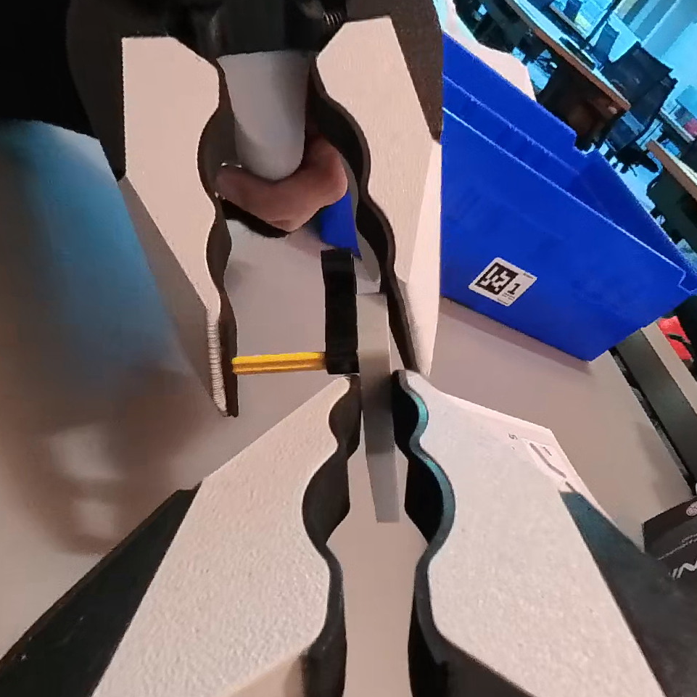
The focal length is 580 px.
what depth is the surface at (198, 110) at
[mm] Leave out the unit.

166

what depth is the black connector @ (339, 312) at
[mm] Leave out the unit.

149

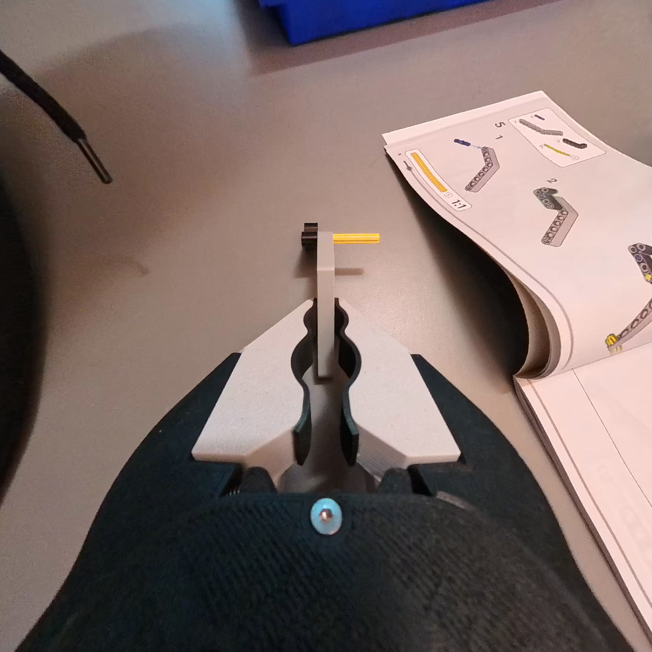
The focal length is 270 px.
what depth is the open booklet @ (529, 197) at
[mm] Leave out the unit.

153

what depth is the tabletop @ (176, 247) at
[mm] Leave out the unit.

166

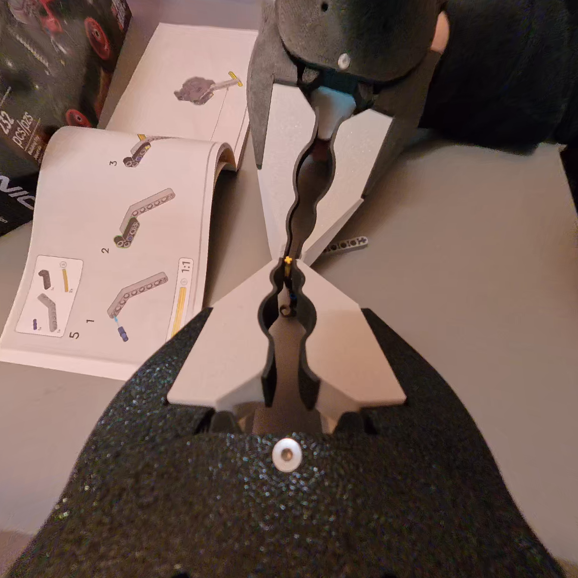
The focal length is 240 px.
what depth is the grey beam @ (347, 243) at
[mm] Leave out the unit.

190

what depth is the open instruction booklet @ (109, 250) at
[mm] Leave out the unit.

169

